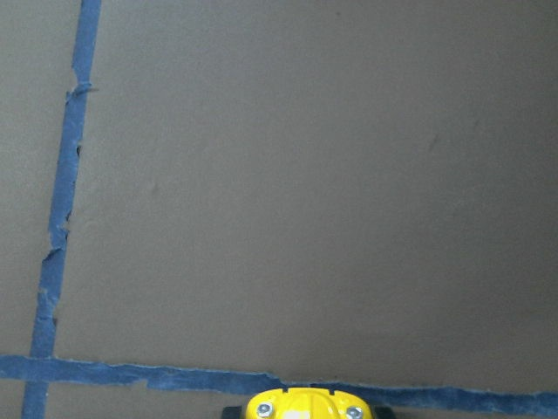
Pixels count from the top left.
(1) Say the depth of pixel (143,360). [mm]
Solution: 169 mm
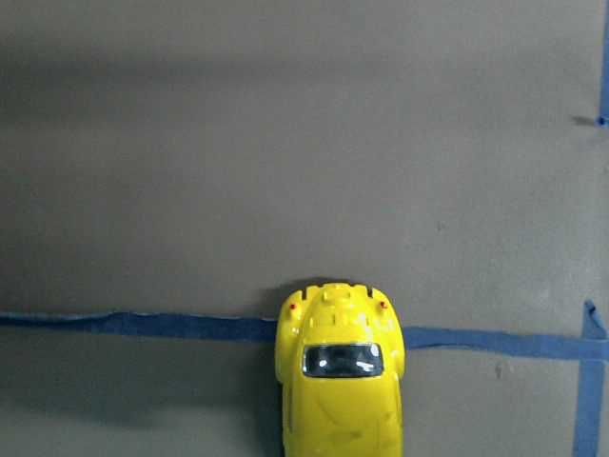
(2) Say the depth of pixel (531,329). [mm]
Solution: 177 mm
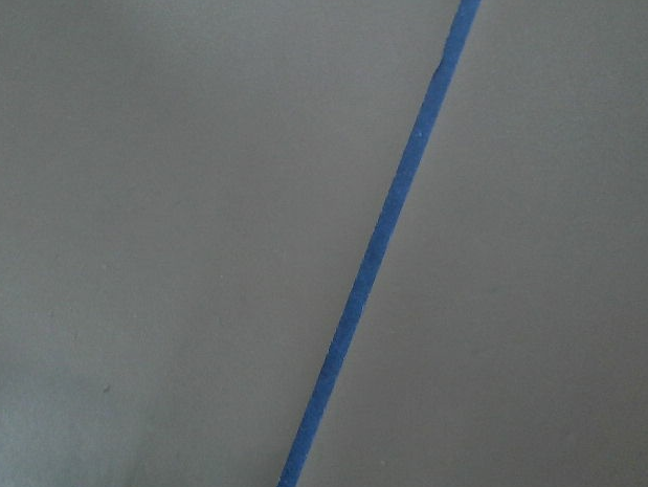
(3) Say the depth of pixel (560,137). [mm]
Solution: 255 mm
